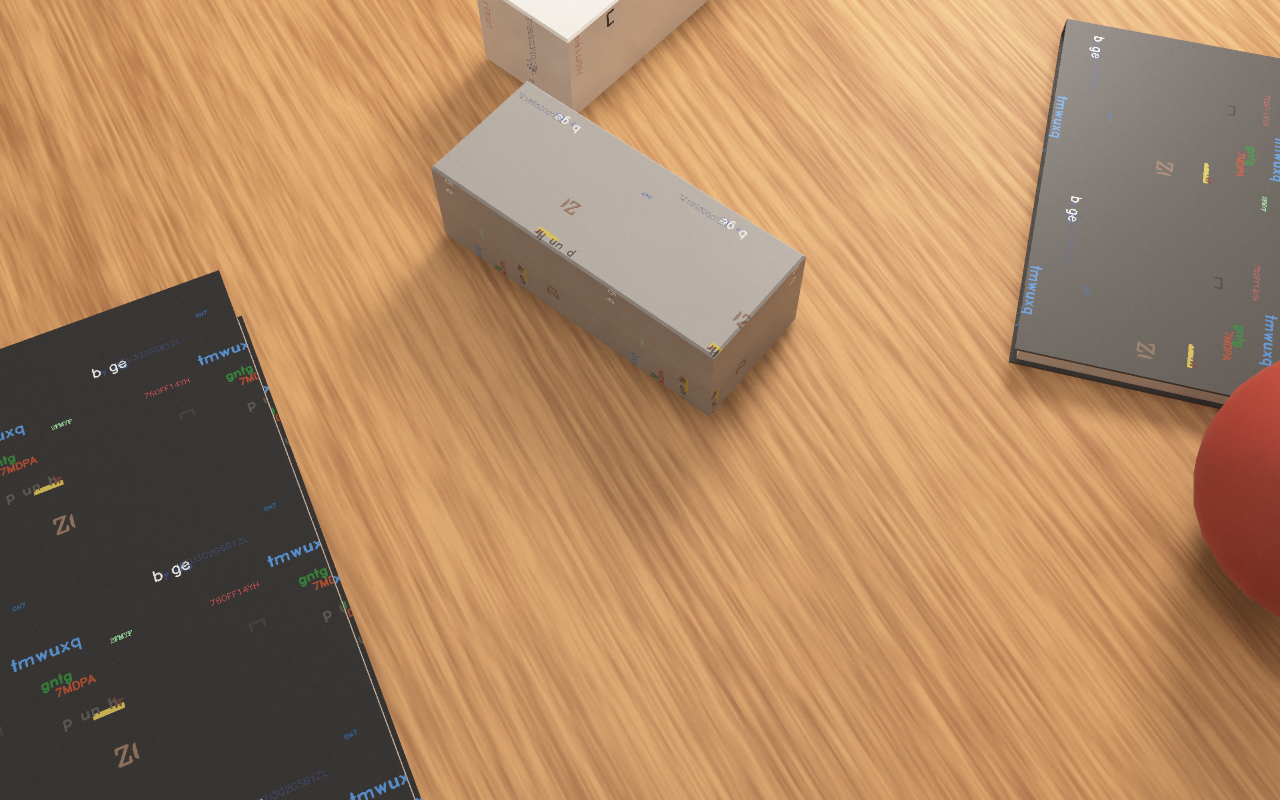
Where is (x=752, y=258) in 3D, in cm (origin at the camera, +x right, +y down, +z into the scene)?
(3.5, -4.4, 41.3)

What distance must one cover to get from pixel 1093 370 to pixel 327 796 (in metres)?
0.267

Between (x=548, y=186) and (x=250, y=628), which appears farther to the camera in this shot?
(x=548, y=186)

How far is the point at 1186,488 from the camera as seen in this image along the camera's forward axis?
16.36 inches

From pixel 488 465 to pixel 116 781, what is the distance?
0.139m

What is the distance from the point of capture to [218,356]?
1.341ft

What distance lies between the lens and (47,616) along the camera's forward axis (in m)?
0.369

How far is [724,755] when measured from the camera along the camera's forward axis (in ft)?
1.238

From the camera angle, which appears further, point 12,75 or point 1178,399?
point 12,75

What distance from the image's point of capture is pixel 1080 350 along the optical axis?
42.9 cm

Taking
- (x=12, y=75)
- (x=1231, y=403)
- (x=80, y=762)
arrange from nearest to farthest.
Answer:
(x=80, y=762), (x=1231, y=403), (x=12, y=75)

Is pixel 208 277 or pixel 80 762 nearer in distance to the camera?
pixel 80 762

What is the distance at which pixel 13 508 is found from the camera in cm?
38.5

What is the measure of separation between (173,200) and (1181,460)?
1.148 feet

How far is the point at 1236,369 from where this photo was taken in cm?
42.5

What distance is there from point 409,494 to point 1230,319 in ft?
0.885

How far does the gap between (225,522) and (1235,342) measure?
31.8 centimetres

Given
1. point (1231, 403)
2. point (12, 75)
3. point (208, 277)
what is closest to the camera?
point (1231, 403)

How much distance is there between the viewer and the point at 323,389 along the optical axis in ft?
1.427

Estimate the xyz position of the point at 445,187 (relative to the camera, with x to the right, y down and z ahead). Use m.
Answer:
(-0.063, -0.069, 0.435)

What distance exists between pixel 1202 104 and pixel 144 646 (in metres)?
0.394

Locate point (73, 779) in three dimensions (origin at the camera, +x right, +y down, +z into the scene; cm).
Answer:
(-14.7, 9.9, 34.8)

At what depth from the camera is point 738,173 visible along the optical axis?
47.6cm
